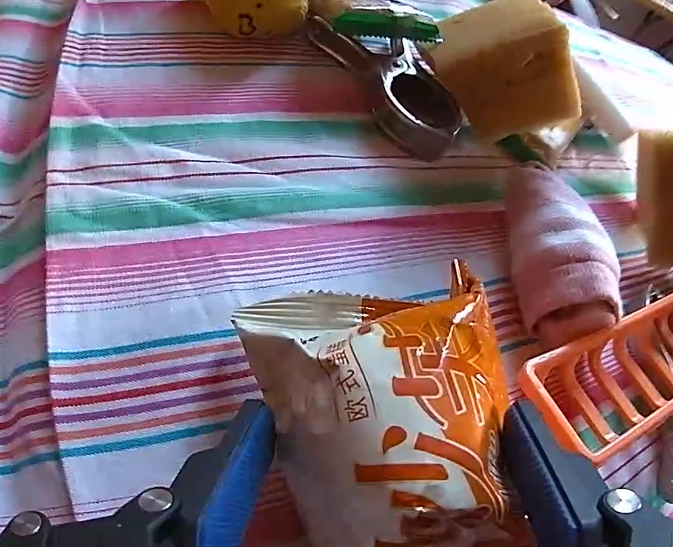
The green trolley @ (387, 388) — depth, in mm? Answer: This image doesn't seem to have a green trolley in it.
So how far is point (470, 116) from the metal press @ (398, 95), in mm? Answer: 40mm
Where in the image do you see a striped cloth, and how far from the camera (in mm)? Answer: (132, 209), 168mm
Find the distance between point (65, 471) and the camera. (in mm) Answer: 116mm
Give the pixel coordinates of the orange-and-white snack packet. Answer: (398, 438)
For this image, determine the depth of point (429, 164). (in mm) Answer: 232mm
